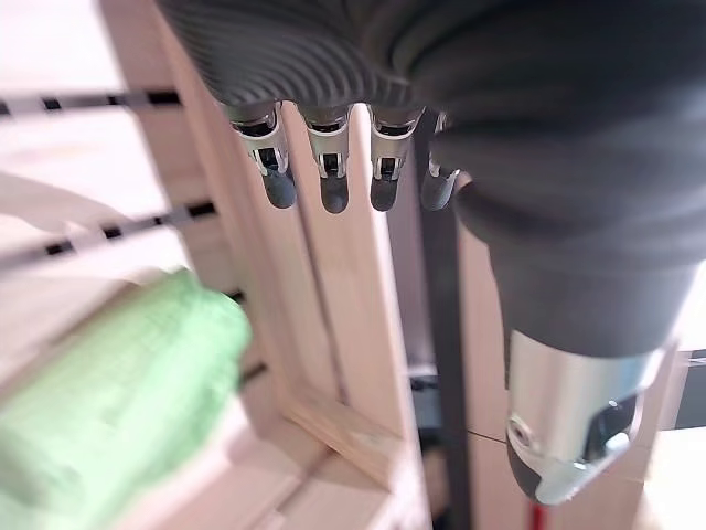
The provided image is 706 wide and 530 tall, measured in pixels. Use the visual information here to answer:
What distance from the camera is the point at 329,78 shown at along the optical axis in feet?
0.249

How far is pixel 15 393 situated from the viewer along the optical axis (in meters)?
0.206

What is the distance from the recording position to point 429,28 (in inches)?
1.93

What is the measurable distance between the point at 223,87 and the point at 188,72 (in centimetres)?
24.6

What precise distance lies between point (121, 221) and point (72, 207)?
32 mm

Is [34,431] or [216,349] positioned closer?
[34,431]

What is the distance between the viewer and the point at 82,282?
265 millimetres

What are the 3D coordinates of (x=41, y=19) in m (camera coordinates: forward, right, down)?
(0.224, -0.213, -0.177)

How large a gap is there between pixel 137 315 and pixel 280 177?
16.5 cm

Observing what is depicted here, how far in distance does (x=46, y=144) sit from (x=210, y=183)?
11.1cm

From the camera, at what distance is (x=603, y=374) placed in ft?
0.198

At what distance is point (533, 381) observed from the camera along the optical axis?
0.226ft

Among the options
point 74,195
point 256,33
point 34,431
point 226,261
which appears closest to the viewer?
point 256,33

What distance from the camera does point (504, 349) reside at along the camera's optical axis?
0.246 feet

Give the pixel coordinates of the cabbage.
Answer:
(111, 409)

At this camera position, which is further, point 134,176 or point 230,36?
point 134,176

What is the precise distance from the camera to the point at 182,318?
0.836ft

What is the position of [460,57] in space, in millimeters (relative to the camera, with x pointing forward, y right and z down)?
(48, 14, -32)
